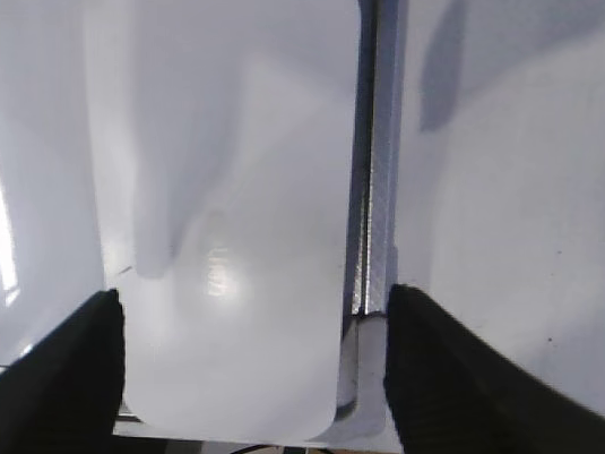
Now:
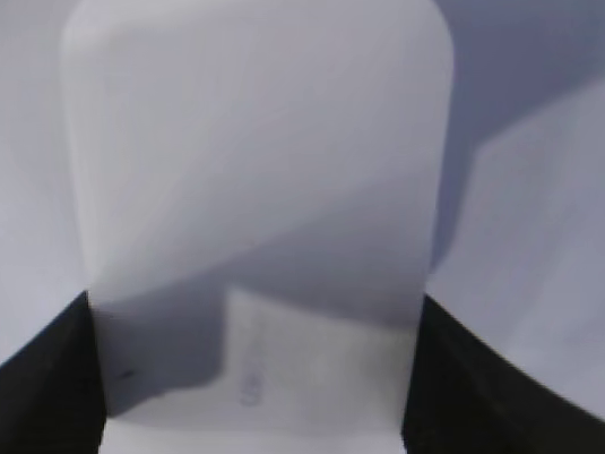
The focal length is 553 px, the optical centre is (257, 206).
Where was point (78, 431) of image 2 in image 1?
on the gripper
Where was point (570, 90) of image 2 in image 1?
out of view
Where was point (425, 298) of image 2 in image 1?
on the gripper
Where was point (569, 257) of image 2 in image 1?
out of view
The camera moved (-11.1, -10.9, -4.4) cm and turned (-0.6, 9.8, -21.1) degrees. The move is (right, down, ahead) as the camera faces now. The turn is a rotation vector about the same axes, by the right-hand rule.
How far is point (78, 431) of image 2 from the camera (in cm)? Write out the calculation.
Same point in image 1: it moves with the camera, so can't triangulate
Depth ~ 9.4 cm
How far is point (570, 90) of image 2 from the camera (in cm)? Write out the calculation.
Same point in image 1: out of view, so can't triangulate
Depth ~ 16.4 cm
